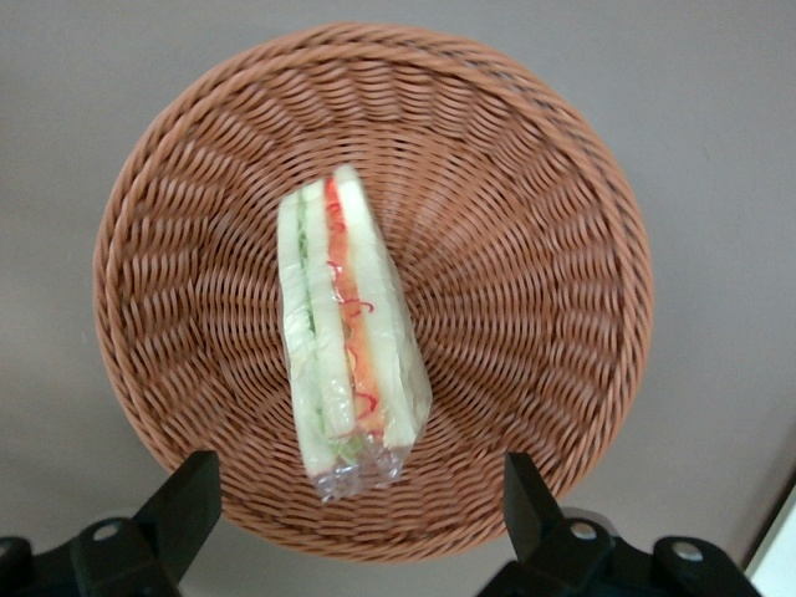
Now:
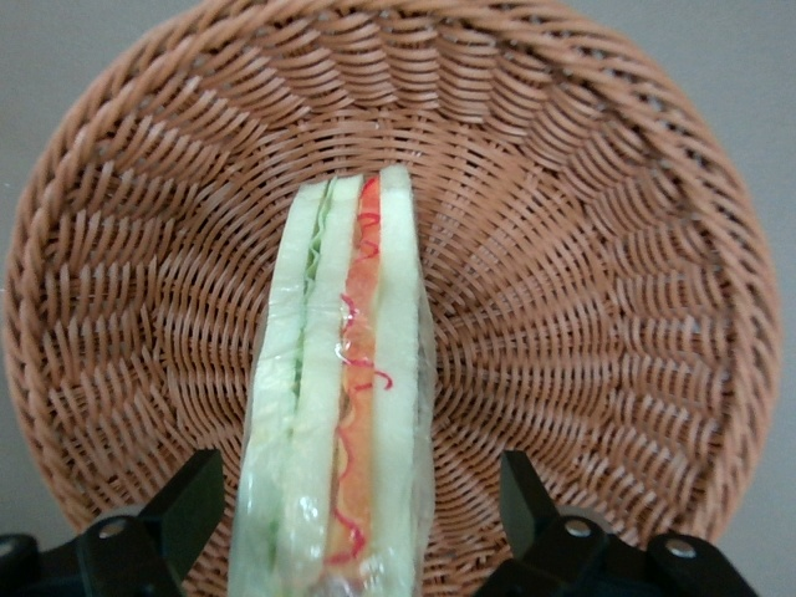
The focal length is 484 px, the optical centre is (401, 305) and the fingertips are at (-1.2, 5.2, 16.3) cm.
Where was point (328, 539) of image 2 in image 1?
[354, 406]
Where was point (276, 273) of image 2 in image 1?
[280, 260]
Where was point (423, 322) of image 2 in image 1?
[386, 264]
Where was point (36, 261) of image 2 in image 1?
[114, 299]
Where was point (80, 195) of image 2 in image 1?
[132, 245]
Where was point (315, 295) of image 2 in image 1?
[309, 266]
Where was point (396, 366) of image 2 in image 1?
[373, 295]
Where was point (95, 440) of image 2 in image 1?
[183, 423]
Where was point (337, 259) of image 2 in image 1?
[318, 239]
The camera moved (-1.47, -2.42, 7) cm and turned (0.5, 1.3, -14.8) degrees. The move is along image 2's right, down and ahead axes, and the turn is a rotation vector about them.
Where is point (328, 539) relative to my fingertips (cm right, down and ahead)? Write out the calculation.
In image 1: (354, 406)
Lens distortion: small
Without the rotation = (354, 406) rotated by (-0.5, -1.3, 14.8) degrees = (318, 394)
Parallax in y = 394 - 539 = -145 px
Pixels from centre = 394 - 305 = 89 px
Depth = (focal length * move down - pixels from centre * move ahead) / parallax = (484 * (-2.42) - 89 * 7) / (-145) = (-1171.28 - 623) / (-145) = -1794.28 / (-145) = 12.4 cm
Right of the camera = (x - centre x) * depth / focal length = (328 - 401) * 12.4 / 484 = -1.9 cm
Down from the camera = (y - centre y) * depth / focal length = (539 - 305) * 12.4 / 484 = 6.0 cm
Offset = (right, down, depth) - fingertips = (-1.9, 6.0, 12.4) - (-1.2, 5.2, 16.3) = (-0.7, 0.8, -3.9) cm
Between the fingers? maybe
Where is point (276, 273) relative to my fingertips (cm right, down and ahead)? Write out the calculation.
In image 1: (280, 260)
Lens distortion: small
Without the rotation = (280, 260) rotated by (-0.5, -1.3, 14.8) degrees = (284, 233)
Parallax in y = 233 - 273 = -40 px
Pixels from centre = 233 - 305 = -72 px
Depth = (focal length * move down - pixels from centre * move ahead) / parallax = (484 * (-2.42) - (-72) * 7) / (-40) = (-1171.28 - (-504)) / (-40) = -667.28 / (-40) = 16.7 cm
Right of the camera = (x - centre x) * depth / focal length = (276 - 401) * 16.7 / 484 = -4.3 cm
Down from the camera = (y - centre y) * depth / focal length = (273 - 305) * 16.7 / 484 = -1.1 cm
Offset = (right, down, depth) - fingertips = (-4.3, -1.1, 16.7) - (-1.2, 5.2, 16.3) = (-3.1, -6.3, 0.4) cm
Between the fingers? no
